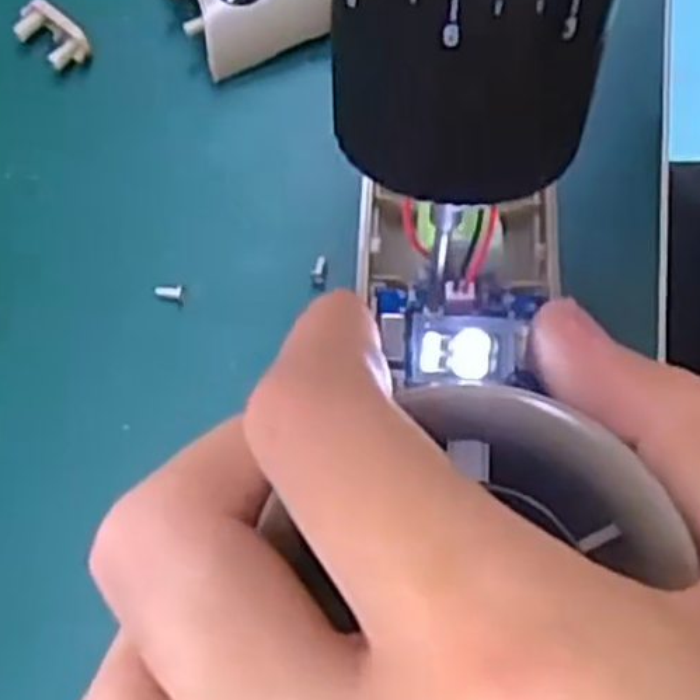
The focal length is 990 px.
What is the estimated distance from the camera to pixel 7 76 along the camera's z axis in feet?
0.743

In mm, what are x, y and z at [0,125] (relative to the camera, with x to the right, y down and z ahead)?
(-78, -50, 222)

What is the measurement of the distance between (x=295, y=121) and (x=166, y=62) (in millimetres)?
34

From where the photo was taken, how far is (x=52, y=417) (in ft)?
0.638

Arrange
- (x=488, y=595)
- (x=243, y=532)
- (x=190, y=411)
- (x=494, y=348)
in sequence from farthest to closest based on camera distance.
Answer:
1. (x=190, y=411)
2. (x=494, y=348)
3. (x=243, y=532)
4. (x=488, y=595)

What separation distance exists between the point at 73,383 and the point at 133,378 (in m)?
0.012

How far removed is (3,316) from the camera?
202 mm

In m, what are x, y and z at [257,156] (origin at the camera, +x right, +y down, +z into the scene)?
(-0.020, -0.042, 0.218)

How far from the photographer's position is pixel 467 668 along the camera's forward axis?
0.091 m

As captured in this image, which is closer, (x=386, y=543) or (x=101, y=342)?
(x=386, y=543)

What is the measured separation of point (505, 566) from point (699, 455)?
0.154ft

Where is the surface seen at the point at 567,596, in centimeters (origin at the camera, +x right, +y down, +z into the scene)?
(2.1, 2.4, 9.5)

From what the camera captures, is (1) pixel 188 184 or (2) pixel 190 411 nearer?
(2) pixel 190 411

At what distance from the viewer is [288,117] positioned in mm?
220

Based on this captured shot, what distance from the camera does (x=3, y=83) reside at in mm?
226

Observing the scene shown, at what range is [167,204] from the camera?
0.702ft

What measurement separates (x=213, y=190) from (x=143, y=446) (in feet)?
0.194

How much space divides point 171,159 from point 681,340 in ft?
0.668

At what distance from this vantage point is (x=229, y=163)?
0.714ft

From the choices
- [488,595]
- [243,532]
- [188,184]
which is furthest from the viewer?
[188,184]

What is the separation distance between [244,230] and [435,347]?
71 mm

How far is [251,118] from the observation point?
0.221m
